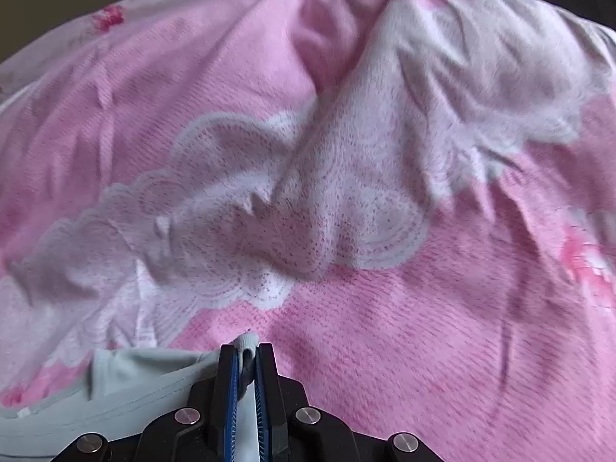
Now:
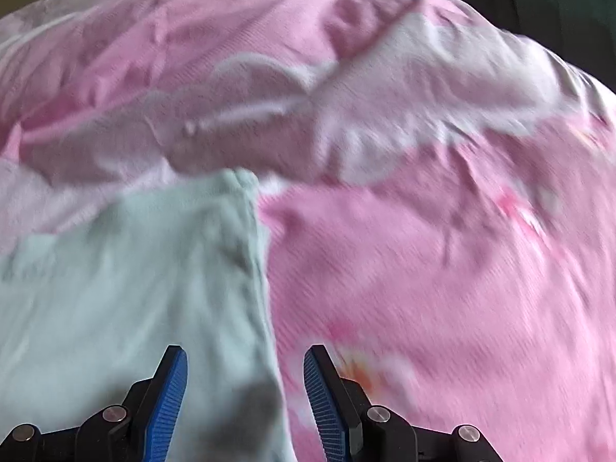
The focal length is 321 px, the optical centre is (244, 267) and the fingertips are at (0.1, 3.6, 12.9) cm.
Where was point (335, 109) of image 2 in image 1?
[330, 171]
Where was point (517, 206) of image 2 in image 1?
[583, 253]
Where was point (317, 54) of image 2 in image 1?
[294, 92]
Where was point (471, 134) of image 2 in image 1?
[512, 157]
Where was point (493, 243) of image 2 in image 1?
[564, 334]
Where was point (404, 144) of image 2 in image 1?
[435, 196]
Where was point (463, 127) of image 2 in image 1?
[501, 148]
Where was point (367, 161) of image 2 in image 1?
[389, 233]
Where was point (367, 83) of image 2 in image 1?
[363, 121]
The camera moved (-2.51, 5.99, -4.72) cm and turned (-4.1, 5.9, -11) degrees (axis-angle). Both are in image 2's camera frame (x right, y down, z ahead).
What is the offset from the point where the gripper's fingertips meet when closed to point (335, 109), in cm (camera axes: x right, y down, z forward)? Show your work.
Same point in image 1: (330, 171)
Lens distortion: too large to triangulate
Estimated depth ≈ 20.2 cm
Right of the camera ≈ 6.4 cm
Down from the camera ≈ -11.3 cm
From the fingertips = (right, down, depth) − fingertips = (6.4, -11.3, 20.2) − (0.1, 3.6, 12.9) = (6.3, -14.9, 7.3) cm
Between the fingers? no
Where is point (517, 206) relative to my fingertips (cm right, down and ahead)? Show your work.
Same point in image 1: (583, 253)
Lens distortion: too large to triangulate
Estimated depth ≈ 16.3 cm
Right of the camera ≈ 19.4 cm
Down from the camera ≈ -4.3 cm
From the fingertips = (right, down, depth) − fingertips = (19.4, -4.3, 16.3) − (0.1, 3.6, 12.9) = (19.3, -7.9, 3.4) cm
Between the fingers? no
